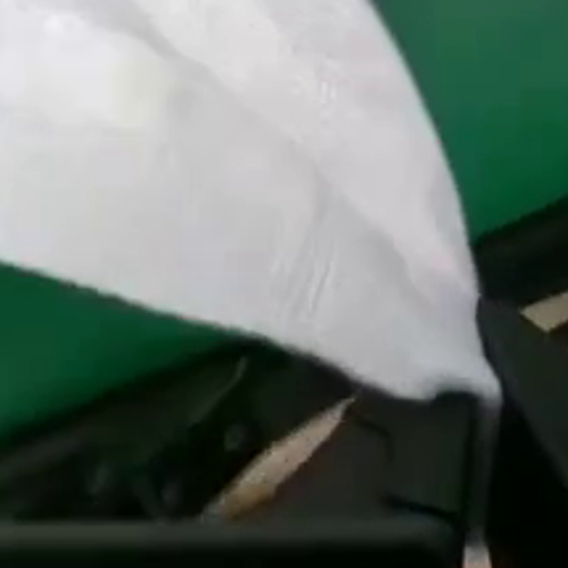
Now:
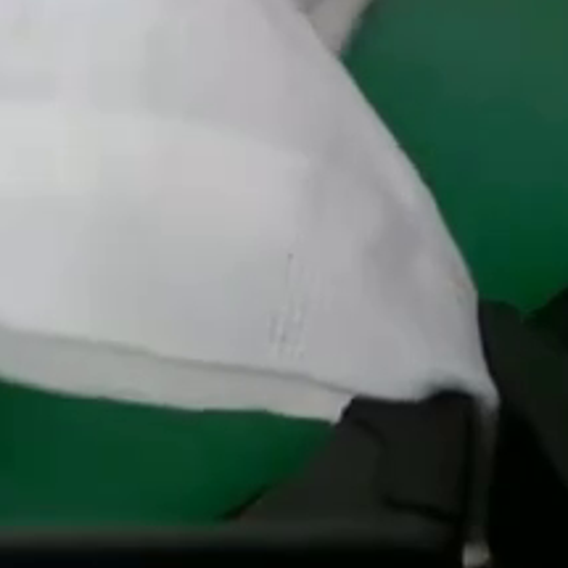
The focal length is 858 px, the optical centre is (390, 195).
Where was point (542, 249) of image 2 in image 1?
out of view
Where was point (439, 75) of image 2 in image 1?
out of view
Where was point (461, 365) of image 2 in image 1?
on the gripper
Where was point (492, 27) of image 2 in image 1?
out of view
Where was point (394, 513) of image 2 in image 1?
on the gripper
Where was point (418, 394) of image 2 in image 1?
on the gripper
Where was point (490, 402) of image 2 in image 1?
on the gripper
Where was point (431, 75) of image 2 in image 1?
out of view
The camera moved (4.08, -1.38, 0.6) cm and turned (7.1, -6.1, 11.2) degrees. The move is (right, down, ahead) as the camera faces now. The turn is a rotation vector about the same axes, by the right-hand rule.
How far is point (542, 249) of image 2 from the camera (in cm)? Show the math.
In image 1: out of view, so can't triangulate
Estimated depth ≈ 23.6 cm
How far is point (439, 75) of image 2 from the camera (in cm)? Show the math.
In image 1: out of view, so can't triangulate
Estimated depth ≈ 23.3 cm
